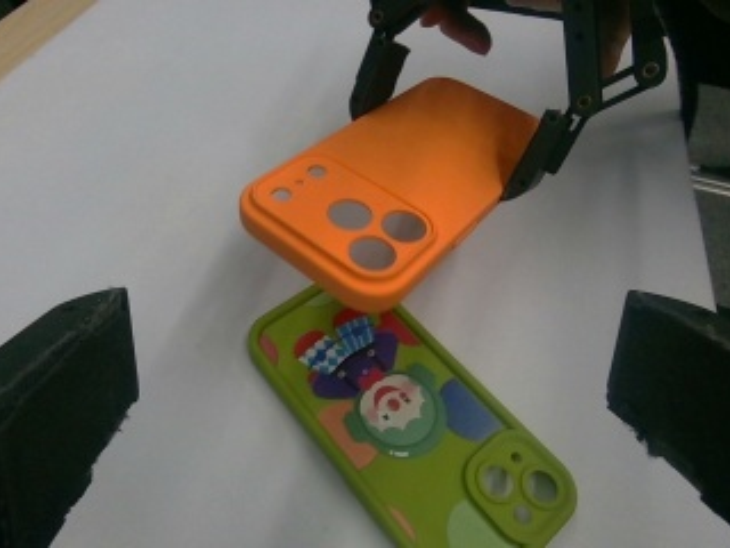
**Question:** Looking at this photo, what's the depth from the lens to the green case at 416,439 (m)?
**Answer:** around 0.215 meters

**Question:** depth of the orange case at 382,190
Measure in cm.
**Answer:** around 19.7 centimeters

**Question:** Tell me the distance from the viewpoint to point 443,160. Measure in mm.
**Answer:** around 216 millimeters

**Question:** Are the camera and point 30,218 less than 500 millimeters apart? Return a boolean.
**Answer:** true

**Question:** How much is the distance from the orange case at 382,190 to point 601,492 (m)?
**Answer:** around 0.160 meters

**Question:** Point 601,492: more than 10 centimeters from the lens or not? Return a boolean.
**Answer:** true

